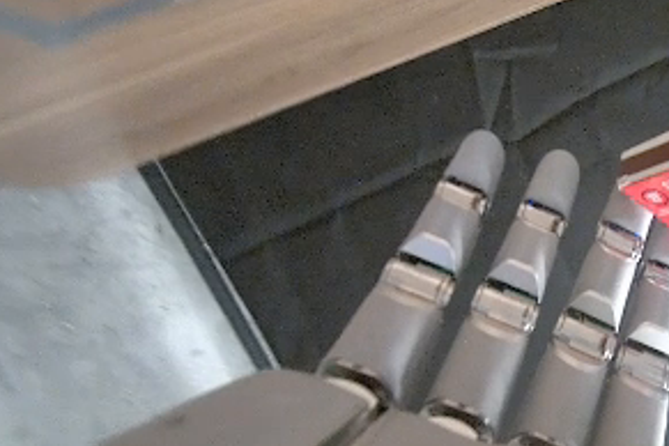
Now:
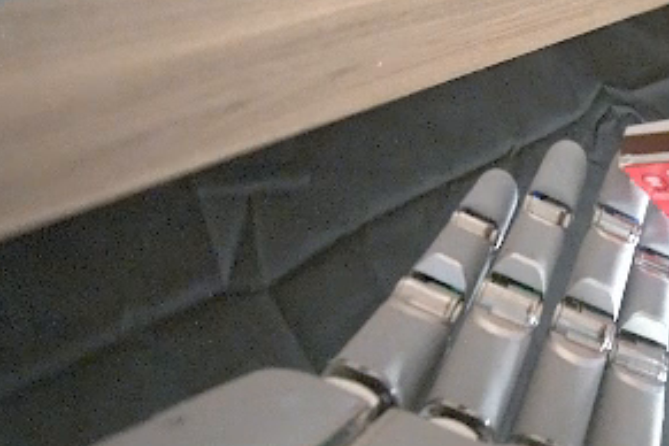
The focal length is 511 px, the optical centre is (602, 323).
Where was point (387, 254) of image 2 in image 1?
[612, 121]
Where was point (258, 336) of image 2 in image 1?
[508, 182]
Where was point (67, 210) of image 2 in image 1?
[392, 64]
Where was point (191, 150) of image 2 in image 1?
[481, 17]
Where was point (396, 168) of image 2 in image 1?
[628, 41]
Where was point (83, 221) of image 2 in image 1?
[396, 74]
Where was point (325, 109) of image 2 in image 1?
out of view
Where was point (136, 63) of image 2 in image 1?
out of view
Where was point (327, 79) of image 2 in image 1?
out of view
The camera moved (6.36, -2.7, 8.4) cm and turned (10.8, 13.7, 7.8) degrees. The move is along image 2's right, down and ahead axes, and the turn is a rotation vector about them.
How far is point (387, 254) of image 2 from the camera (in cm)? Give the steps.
Match in image 1: (612, 121)
Lens distortion: small, but non-square pixels can throw off triangulation
Depth ≈ 51.4 cm
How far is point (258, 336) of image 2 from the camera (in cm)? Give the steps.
Match in image 1: (508, 182)
Lens distortion: small, but non-square pixels can throw off triangulation
Depth ≈ 48.4 cm
